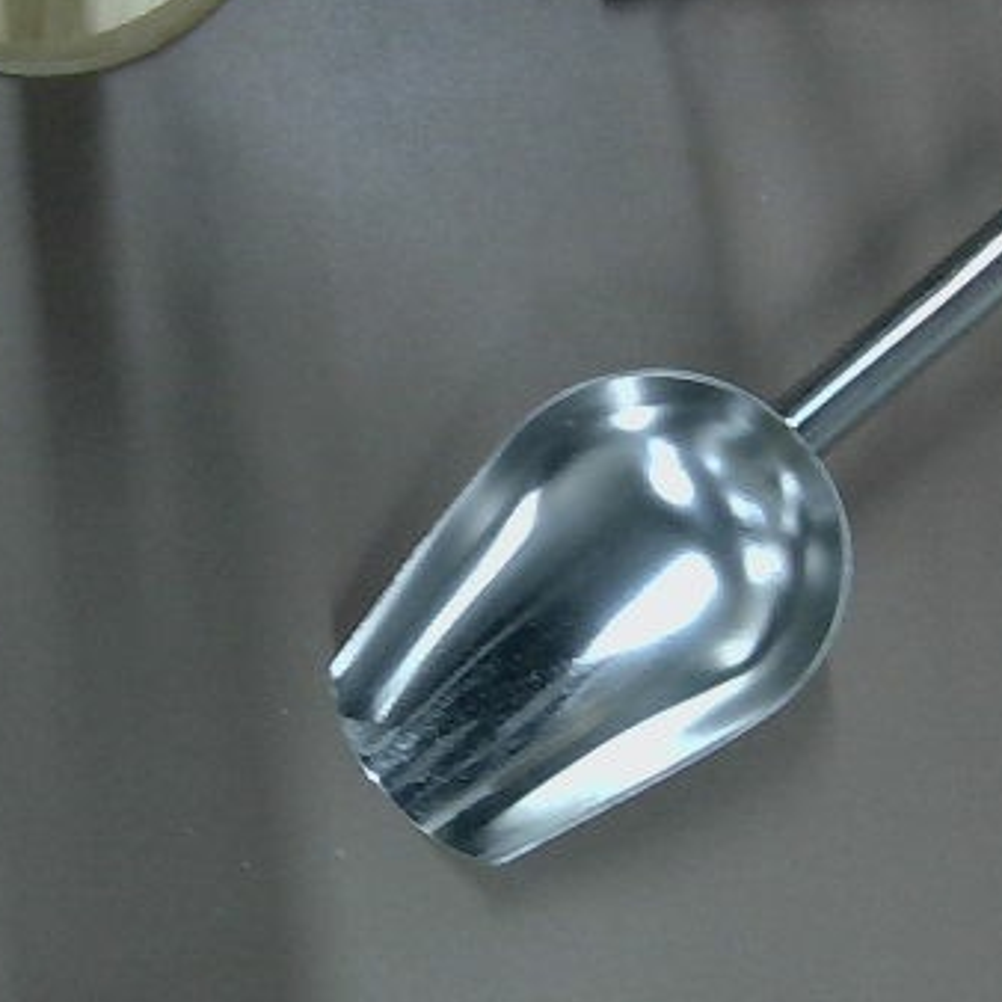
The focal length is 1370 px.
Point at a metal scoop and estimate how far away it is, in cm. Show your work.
Pixel: (624, 597)
Opposite edges: (627, 375), (843, 591)
Size in pixels = sqrt((843 - 627)**2 + (591 - 375)**2) = 305 px
Physical size ~ 7.7 cm
Distance = focal length * physical size / size in pixels = 1370 * 7.7 / 305 = 34.6 cm
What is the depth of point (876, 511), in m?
0.386
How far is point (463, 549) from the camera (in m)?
0.362
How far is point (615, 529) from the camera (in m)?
0.362
